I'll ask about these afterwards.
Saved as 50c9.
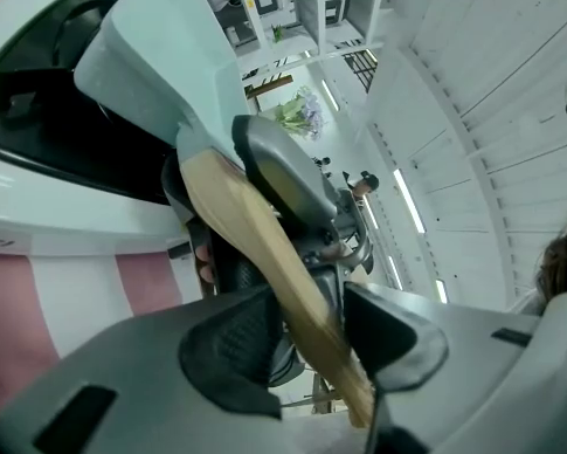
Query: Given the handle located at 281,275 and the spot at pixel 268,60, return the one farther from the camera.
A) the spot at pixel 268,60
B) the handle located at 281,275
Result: A
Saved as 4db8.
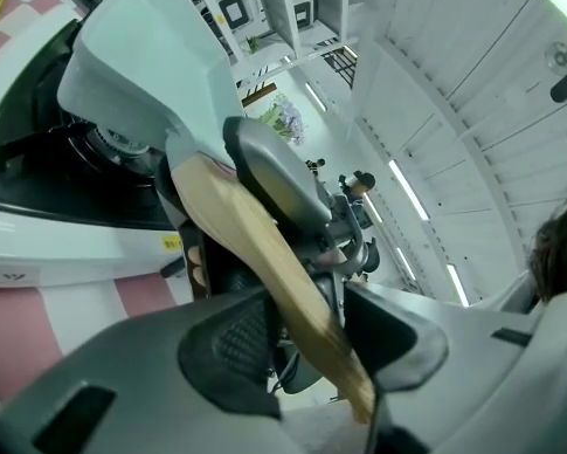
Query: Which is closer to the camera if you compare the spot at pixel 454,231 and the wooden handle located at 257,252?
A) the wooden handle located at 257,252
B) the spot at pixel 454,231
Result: A
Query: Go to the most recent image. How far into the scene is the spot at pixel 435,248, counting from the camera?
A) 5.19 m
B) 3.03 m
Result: B
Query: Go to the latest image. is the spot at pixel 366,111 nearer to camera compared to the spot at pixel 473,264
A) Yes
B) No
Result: B
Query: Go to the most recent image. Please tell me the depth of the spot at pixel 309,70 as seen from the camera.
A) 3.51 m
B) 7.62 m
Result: A
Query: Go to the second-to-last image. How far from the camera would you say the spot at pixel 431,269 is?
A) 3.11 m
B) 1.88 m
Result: A
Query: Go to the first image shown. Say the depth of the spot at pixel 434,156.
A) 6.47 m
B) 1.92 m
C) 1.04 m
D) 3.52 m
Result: B
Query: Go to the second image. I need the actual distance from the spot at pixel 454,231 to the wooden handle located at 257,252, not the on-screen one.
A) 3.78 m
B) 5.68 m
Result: A
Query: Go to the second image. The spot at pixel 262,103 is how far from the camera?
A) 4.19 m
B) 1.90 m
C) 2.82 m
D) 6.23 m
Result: A
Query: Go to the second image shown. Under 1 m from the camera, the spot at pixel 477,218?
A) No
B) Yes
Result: A
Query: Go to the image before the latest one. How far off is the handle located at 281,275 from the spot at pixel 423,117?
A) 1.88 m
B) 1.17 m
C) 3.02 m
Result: C
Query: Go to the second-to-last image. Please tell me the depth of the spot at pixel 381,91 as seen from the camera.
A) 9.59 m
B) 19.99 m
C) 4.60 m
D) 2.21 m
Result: D
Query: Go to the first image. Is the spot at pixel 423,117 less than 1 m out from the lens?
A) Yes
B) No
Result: B
